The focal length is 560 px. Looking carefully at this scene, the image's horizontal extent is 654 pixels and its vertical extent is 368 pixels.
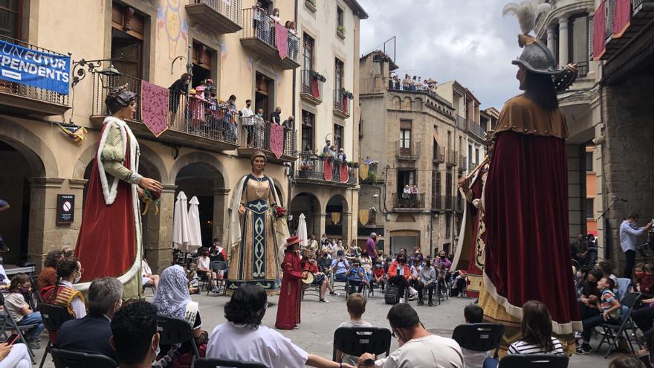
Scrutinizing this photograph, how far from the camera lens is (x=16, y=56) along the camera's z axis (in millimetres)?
9391

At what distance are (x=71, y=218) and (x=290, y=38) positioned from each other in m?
11.6

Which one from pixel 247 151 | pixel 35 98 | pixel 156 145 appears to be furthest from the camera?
pixel 247 151

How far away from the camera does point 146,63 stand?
13.7 metres

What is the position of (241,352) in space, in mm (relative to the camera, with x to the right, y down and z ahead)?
(-525, 1031, 3412)

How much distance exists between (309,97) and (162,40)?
9031 millimetres

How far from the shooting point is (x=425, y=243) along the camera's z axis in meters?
34.6

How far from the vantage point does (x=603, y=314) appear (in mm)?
7484

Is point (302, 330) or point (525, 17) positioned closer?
point (525, 17)

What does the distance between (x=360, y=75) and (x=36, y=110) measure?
25.4 metres

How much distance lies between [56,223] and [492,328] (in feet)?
30.7

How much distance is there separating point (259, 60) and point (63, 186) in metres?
9.16

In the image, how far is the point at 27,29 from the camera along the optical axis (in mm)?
10336

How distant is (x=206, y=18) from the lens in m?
15.3

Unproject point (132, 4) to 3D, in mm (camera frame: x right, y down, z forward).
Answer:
(-4533, -4177, 13023)

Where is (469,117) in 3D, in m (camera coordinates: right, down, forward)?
(11.51, -5.35, 45.16)

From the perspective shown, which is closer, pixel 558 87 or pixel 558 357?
pixel 558 357

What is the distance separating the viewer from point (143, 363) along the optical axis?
279 centimetres

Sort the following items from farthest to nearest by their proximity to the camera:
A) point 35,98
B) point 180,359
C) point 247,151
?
point 247,151
point 35,98
point 180,359

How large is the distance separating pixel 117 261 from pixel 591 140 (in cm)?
1600

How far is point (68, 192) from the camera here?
11414 mm

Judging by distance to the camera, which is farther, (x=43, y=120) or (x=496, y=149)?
(x=43, y=120)

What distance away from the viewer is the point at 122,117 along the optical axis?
5.86m
